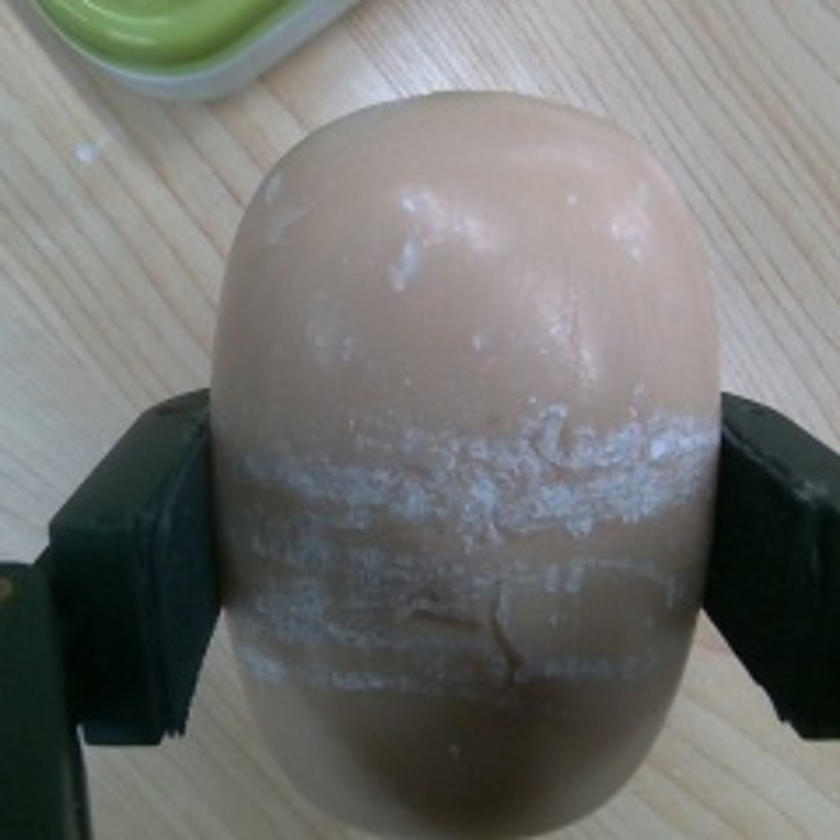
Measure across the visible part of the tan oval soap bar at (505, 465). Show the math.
True size ~ 5.2 cm
Edge pixels: (215, 465), (712, 465)
Apparent size = 712 - 215 = 497 px
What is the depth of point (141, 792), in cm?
17.8
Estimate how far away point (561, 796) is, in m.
0.082
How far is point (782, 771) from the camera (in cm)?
18.6
